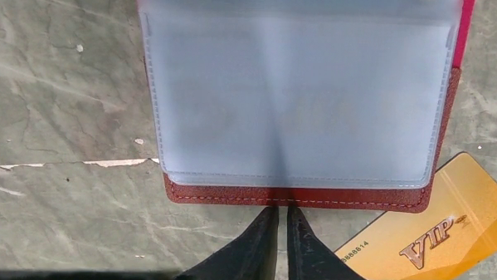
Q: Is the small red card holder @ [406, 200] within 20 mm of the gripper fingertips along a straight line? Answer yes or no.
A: No
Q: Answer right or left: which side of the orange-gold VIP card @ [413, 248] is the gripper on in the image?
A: Left
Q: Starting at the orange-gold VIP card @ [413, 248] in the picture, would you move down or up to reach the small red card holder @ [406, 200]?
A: Up
